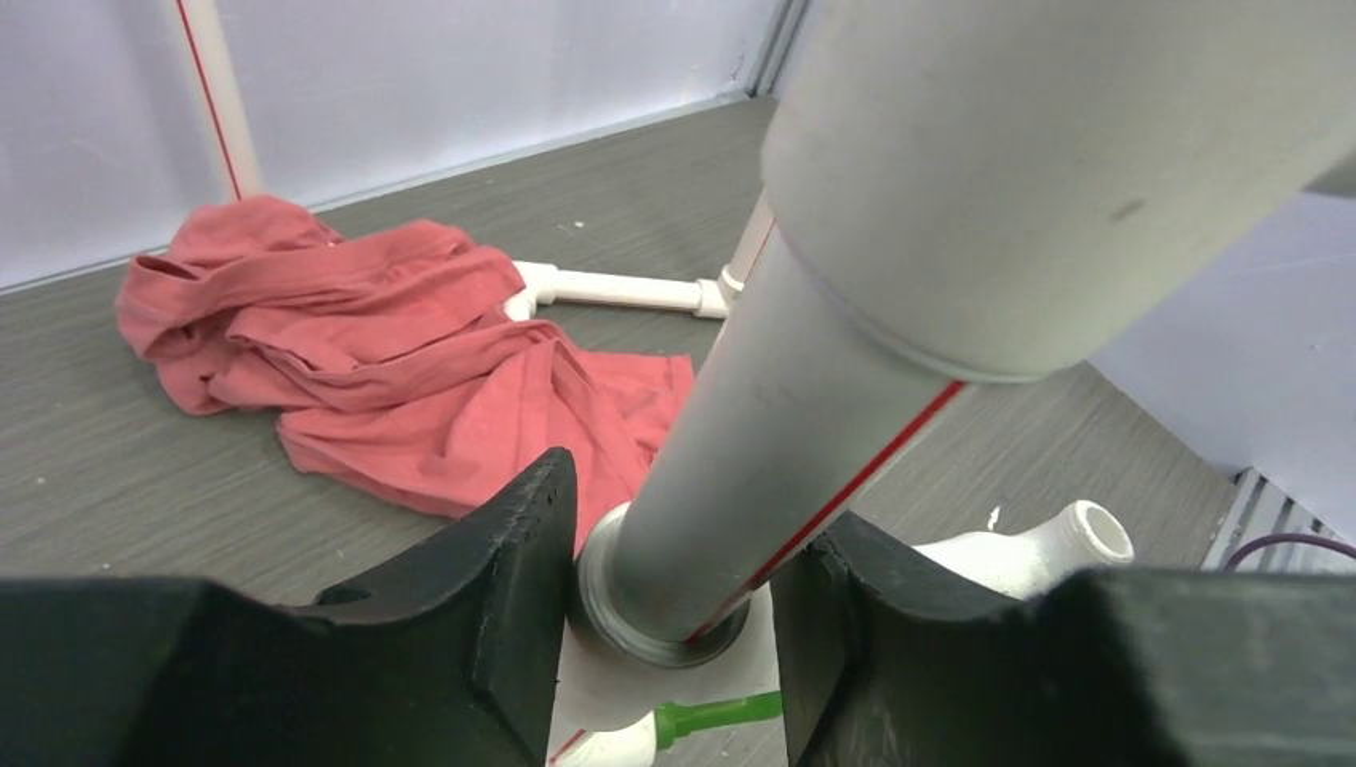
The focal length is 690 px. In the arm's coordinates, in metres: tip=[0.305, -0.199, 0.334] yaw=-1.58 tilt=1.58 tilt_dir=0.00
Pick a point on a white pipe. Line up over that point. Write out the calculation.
White pipe: at (897, 240)
Spot straight below the gripper: below the image
Offset right in the image: about -0.003 m
Offset up in the image: about -0.040 m (measured parallel to the ground, though from here the point appears above the landing spot)
Image right, in the arm's axes = (cos(yaw), sin(yaw)) = (cos(-1.58), sin(-1.58)) = (-0.009, -1.000)
Image up, in the arm's axes = (-sin(yaw), cos(yaw)) = (1.000, -0.009)
Move = offset right * image right + offset up * image up = -0.003 * (-0.009, -1.000) + (-0.040) * (1.000, -0.009) = (-0.040, 0.003) m
New position = tip + move = (0.305, -0.199) + (-0.040, 0.003) = (0.265, -0.196) m
Length of the move = sqrt((-0.040)^2 + 0.003^2) = 0.040 m
Lined up to begin with (within 0.02 m)? 0.040 >= 0.02, so no
